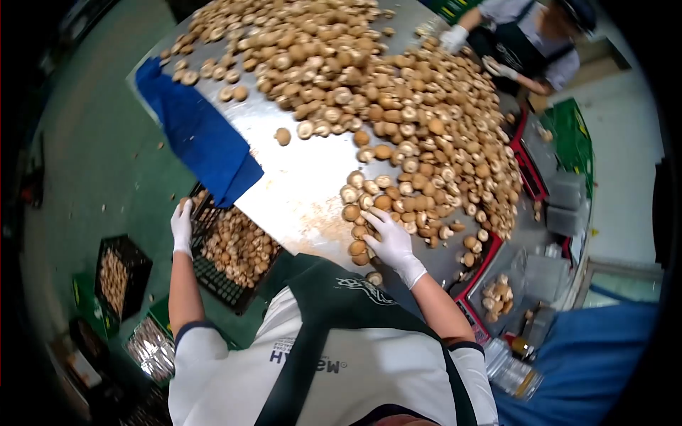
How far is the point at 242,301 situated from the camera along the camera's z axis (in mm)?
790

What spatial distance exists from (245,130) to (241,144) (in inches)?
1.59

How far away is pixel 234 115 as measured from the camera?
47.1 centimetres

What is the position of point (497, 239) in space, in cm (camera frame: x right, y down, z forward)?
(49.6, 8.3, 54.5)

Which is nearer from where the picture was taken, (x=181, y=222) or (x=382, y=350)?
(x=382, y=350)

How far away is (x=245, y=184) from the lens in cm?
48.5

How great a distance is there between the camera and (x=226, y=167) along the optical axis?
0.47 m

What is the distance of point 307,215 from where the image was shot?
1.692ft

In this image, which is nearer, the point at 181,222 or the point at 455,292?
the point at 181,222

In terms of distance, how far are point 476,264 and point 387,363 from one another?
56.3 cm

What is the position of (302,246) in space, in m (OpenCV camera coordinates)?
(-0.084, 0.080, 0.513)

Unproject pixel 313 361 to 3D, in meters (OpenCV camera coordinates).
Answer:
(-0.024, 0.148, 0.181)

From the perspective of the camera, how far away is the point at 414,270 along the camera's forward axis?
0.42 metres

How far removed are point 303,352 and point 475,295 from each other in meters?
0.53

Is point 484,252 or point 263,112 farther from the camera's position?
point 484,252

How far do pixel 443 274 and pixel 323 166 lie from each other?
0.50 meters

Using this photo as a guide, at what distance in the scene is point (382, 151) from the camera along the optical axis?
20.52 inches

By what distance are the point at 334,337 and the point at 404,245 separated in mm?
290

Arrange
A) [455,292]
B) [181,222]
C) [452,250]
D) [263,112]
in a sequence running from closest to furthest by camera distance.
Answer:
1. [181,222]
2. [263,112]
3. [455,292]
4. [452,250]

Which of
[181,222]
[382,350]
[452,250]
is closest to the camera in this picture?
[382,350]

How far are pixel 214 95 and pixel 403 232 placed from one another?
1.958 ft

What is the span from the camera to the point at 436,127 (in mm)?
489

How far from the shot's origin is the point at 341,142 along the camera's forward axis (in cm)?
53.7
